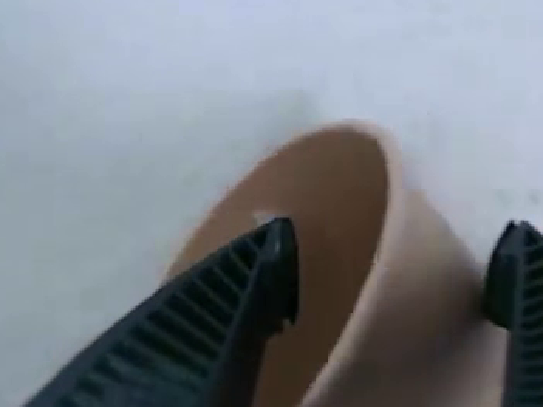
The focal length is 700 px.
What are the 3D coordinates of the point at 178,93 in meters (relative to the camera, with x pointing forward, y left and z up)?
(0.161, 0.021, 0.025)

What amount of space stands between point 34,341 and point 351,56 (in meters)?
0.123

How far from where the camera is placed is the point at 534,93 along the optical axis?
15.2 cm

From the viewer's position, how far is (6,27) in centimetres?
15.8

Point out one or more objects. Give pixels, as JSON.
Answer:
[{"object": "outer paper cup", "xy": [412, 231]}]

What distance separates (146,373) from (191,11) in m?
0.083

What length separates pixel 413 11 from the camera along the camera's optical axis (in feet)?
0.476

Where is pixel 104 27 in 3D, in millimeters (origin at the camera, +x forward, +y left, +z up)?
(155, 37, 39)

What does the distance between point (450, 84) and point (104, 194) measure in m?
0.089

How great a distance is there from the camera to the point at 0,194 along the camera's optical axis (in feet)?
0.604

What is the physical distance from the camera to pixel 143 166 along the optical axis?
0.173 m

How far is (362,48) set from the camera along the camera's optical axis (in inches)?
5.89

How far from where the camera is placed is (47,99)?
0.166 meters

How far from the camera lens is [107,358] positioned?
0.100m
